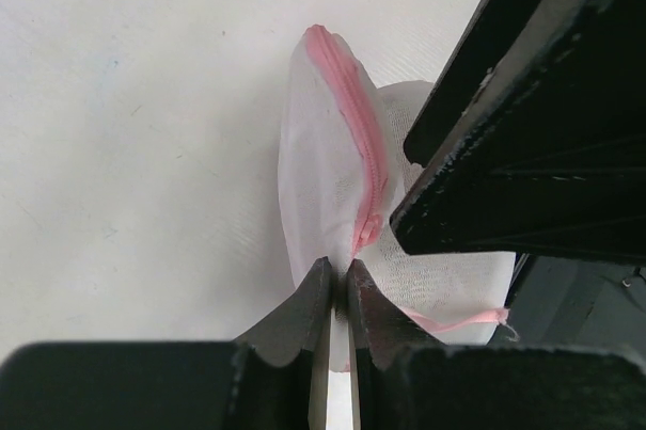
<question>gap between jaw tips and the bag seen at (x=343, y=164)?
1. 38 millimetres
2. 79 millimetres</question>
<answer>1</answer>
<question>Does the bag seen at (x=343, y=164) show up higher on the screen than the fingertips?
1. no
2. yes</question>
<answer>2</answer>
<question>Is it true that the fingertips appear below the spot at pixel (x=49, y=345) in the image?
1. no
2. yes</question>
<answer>1</answer>
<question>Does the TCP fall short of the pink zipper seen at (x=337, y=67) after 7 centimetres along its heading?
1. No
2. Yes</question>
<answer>1</answer>
